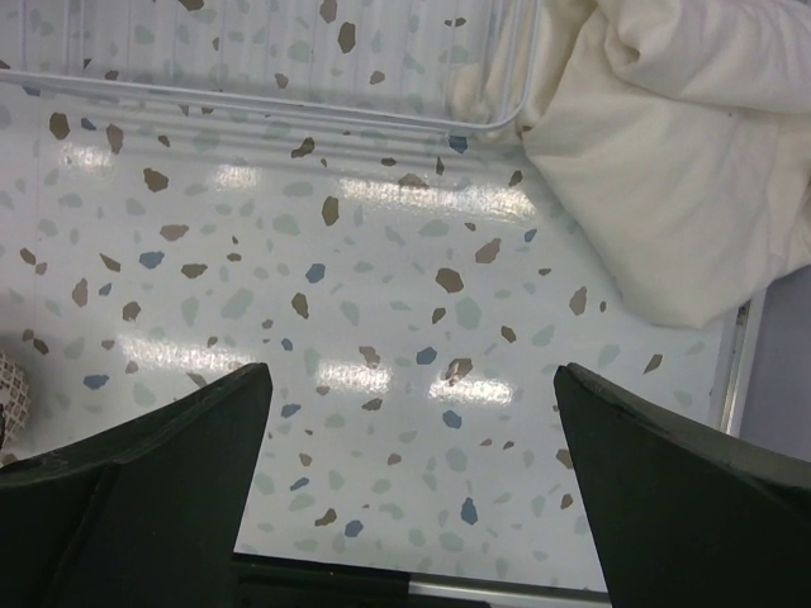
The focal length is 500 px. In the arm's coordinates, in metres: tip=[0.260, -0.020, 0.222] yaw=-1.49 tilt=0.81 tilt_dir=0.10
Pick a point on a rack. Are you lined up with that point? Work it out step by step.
Rack: at (378, 62)
Spot straight below the gripper: (419, 316)
Offset right in the picture ≈ -0.029 m
Offset up in the picture ≈ 0.177 m
Picture right, in the arm's axes = (cos(yaw), sin(yaw)) = (cos(-1.49), sin(-1.49)) = (0.081, -0.997)
Picture up, in the arm's axes = (-sin(yaw), cos(yaw)) = (0.997, 0.081)
Move = offset right * picture right + offset up * picture up = -0.029 * (0.081, -0.997) + 0.177 * (0.997, 0.081) = (0.174, 0.043) m
Goal = tip + move = (0.260, -0.020) + (0.174, 0.043) = (0.434, 0.023) m
Distance to move = sqrt(0.174^2 + 0.043^2) = 0.179 m
Lined up (within 0.02 m)? 0.179 >= 0.02, so no
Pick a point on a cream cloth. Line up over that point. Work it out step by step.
Cream cloth: at (663, 123)
Spot straight below the gripper: (419, 316)
Offset right in the picture ≈ 0.141 m
Offset up in the picture ≈ 0.117 m
Picture right, in the arm's axes = (cos(yaw), sin(yaw)) = (cos(-1.49), sin(-1.49)) = (0.081, -0.997)
Picture up, in the arm's axes = (-sin(yaw), cos(yaw)) = (0.997, 0.081)
Move = offset right * picture right + offset up * picture up = 0.141 * (0.081, -0.997) + 0.117 * (0.997, 0.081) = (0.128, -0.131) m
Goal = tip + move = (0.260, -0.020) + (0.128, -0.131) = (0.388, -0.151) m
Distance to move = sqrt(0.128^2 + (-0.131)^2) = 0.183 m
Lined up before the move (within 0.02 m)? 0.183 >= 0.02, so no
